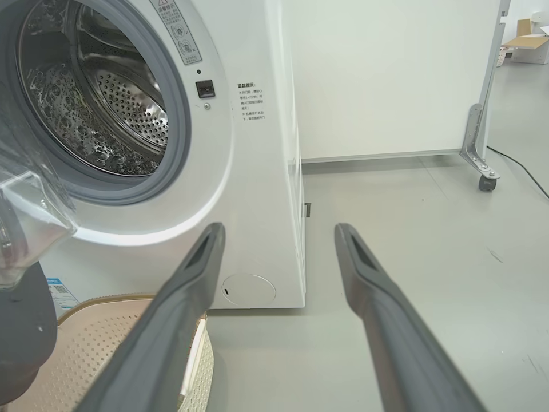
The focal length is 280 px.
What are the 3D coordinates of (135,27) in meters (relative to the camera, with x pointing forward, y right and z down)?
(0.301, -0.154, -0.199)

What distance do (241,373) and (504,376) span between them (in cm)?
42.1

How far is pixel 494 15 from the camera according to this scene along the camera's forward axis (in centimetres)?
69.5

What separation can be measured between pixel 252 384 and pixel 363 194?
25.09 inches

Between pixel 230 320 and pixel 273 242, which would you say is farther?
pixel 230 320

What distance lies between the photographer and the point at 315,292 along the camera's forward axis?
60.6 centimetres

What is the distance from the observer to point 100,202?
0.445m

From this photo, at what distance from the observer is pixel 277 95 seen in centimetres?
32.1

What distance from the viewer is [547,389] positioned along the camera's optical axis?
40.3cm

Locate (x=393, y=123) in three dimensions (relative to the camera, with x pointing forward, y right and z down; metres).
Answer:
(0.900, 0.380, -0.262)

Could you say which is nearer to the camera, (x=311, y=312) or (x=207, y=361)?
(x=207, y=361)

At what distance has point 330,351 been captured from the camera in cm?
49.5

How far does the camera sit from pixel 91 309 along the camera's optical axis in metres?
0.476

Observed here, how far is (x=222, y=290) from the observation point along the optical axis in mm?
529

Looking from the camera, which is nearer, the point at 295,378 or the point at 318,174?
the point at 295,378

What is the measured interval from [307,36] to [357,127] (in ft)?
1.030

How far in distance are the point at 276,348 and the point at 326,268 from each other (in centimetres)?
22.4
